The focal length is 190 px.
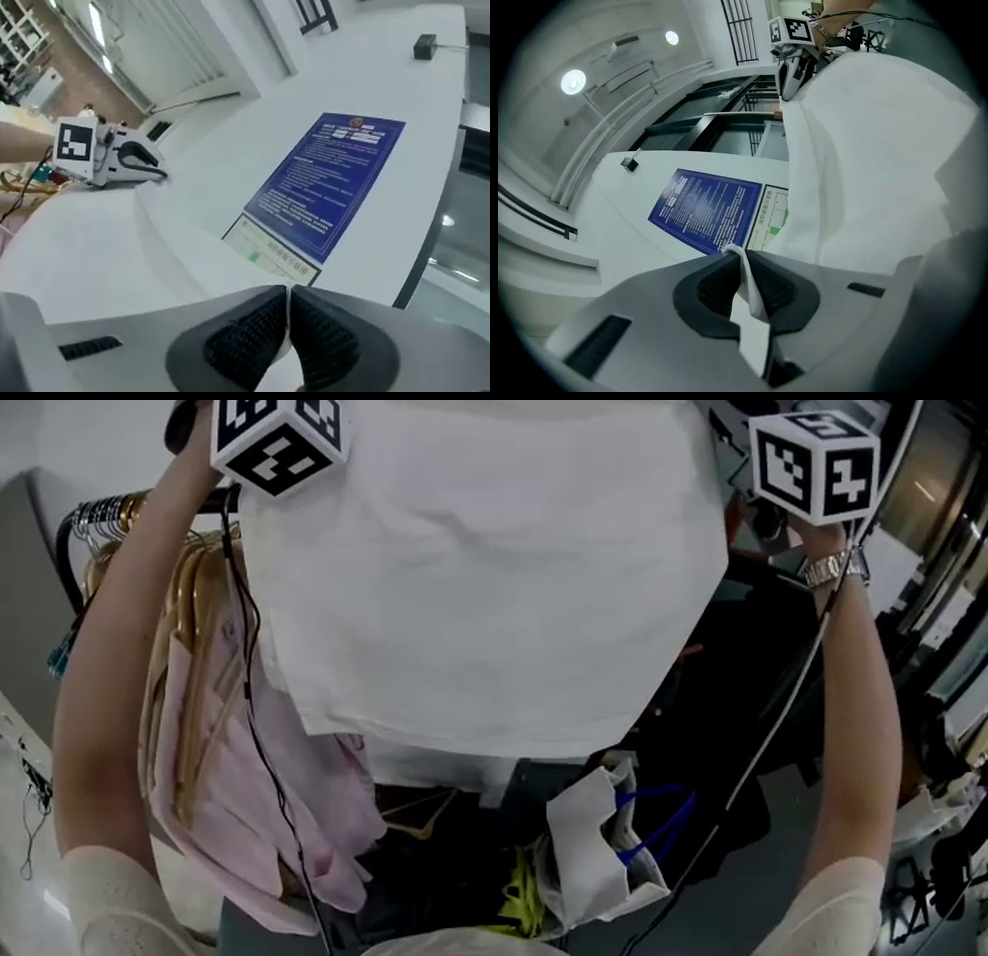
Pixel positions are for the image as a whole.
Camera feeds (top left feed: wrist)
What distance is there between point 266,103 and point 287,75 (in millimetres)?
371

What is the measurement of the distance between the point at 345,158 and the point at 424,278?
0.508 meters

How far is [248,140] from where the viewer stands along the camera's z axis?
0.835 metres

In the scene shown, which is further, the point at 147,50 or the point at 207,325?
the point at 147,50

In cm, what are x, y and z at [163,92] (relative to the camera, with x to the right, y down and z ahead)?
(-158.5, -188.6, 325.9)

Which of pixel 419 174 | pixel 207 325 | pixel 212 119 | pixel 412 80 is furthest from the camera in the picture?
pixel 212 119

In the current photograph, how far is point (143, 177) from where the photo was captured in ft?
1.095

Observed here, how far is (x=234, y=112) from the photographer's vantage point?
4.009 ft

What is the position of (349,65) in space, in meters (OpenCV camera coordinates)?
(0.512, -0.700, 0.765)

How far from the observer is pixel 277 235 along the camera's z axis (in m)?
0.445

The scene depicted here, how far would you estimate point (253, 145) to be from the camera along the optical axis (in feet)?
2.562

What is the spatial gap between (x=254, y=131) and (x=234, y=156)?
0.163 meters

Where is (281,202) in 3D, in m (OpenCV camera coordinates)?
(0.097, 0.017, 0.497)

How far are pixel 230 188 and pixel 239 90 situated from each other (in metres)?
0.930

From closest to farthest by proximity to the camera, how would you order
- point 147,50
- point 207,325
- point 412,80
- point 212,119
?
point 207,325, point 412,80, point 212,119, point 147,50

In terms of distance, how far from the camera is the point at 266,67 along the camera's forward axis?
1.070 meters

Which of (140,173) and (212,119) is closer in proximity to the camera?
(140,173)

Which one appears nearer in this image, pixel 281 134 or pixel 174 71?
pixel 281 134

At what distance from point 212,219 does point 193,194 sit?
23.8 cm

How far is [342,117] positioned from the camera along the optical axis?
0.548m

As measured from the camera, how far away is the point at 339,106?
1.944 ft

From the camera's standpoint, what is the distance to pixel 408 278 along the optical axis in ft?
0.775

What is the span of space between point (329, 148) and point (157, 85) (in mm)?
3747
